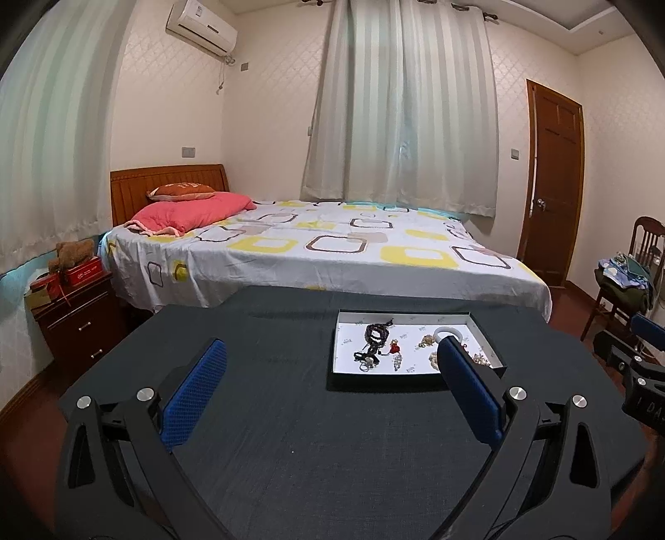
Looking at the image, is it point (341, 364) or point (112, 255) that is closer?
point (341, 364)

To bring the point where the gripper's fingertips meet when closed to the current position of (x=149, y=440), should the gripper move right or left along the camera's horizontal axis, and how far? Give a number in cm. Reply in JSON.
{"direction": "left", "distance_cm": 4.9}

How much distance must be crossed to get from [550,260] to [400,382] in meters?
2.604

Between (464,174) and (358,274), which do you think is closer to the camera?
(358,274)

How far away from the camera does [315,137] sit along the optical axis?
1932 millimetres

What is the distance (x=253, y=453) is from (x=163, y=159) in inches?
77.55

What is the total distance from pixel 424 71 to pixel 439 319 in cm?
206.2

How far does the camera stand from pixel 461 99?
1581 millimetres

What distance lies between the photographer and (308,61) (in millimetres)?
1739

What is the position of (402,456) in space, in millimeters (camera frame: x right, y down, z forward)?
(93, 251, 265)

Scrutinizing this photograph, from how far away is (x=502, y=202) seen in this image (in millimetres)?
1855

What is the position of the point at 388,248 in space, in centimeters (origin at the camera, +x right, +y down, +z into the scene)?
(20.3, -7.1, 91.9)

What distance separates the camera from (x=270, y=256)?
2.717 feet

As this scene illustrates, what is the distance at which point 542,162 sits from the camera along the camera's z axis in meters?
1.606

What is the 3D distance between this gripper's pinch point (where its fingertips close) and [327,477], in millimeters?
248

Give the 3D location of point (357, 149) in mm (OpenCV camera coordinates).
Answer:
(192, -939, 1877)

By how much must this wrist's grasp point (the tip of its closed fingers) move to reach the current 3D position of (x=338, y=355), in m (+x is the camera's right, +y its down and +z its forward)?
(0.011, 0.133, 0.340)

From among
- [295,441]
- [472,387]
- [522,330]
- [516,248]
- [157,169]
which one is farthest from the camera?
[516,248]

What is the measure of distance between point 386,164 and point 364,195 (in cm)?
31.7

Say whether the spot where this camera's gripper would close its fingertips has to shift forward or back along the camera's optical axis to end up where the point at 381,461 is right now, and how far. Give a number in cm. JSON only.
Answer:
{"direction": "forward", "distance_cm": 13.0}

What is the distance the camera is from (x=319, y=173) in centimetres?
202.9

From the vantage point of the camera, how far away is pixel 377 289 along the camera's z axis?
2.500 ft

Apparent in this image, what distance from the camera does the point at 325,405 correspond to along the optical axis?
1.173 ft

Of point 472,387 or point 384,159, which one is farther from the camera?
point 384,159

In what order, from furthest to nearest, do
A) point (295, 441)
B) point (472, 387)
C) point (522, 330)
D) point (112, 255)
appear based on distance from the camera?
point (112, 255)
point (522, 330)
point (295, 441)
point (472, 387)

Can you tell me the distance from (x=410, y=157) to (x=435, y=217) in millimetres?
538

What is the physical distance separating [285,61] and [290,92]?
0.353 m
